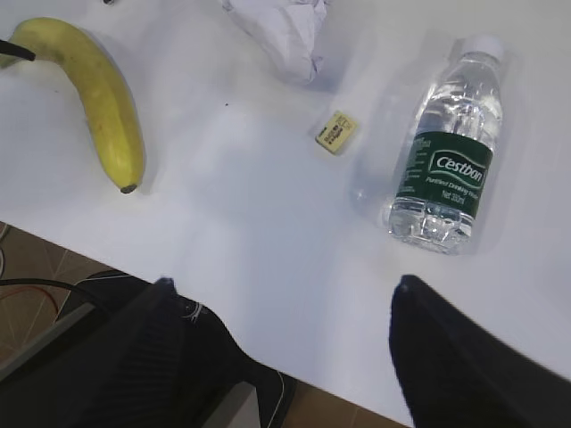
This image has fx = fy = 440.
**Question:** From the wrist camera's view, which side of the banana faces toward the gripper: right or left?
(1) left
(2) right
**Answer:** 2

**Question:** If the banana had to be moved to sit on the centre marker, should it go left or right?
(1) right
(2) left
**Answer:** 1

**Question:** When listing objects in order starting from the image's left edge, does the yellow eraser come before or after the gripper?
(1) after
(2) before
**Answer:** 1

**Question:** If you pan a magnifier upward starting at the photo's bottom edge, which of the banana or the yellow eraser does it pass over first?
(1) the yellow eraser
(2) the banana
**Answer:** 1

